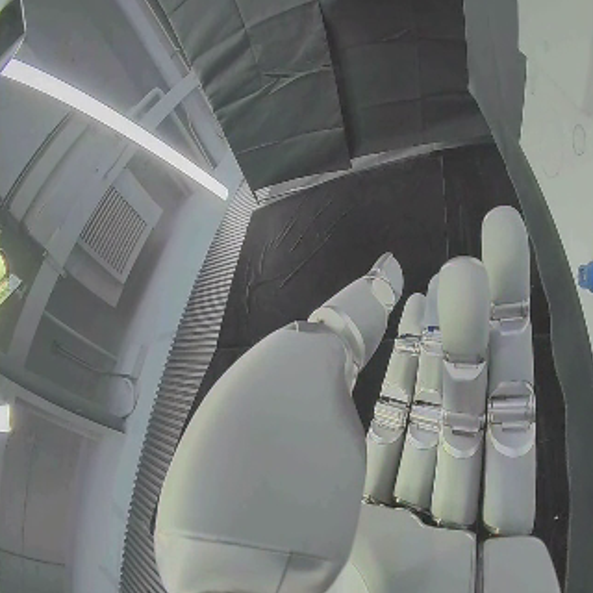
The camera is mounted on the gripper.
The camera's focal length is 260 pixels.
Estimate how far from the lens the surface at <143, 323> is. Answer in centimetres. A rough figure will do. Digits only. 177
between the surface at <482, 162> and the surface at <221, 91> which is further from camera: surface at <221, 91>
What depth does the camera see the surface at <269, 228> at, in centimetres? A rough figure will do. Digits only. 147
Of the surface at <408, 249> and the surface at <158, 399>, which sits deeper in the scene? surface at <158, 399>
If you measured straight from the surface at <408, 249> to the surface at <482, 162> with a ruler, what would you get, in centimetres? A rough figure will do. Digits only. 50
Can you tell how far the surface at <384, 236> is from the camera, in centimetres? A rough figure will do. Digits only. 94
